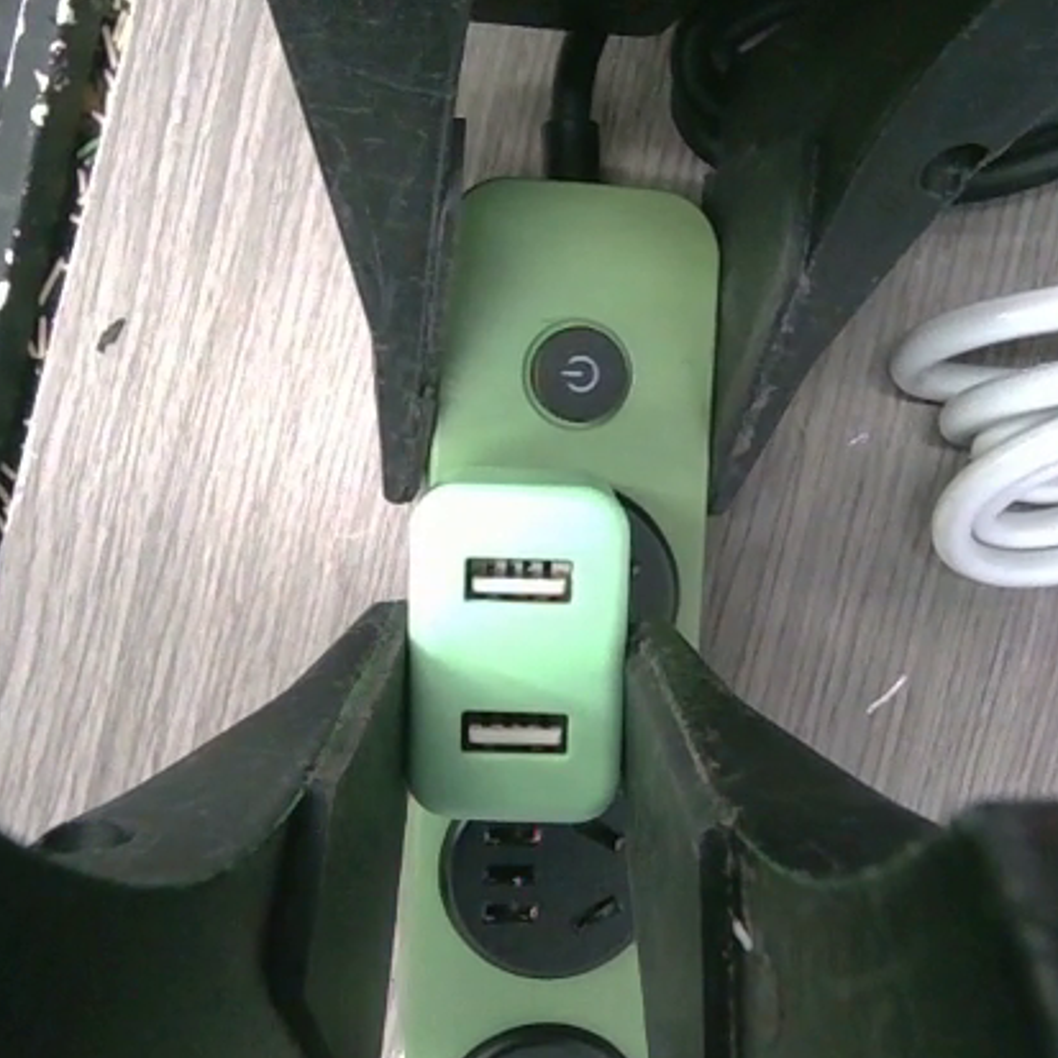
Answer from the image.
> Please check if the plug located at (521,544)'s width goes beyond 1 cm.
yes
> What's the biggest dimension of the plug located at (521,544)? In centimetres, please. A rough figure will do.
4 cm
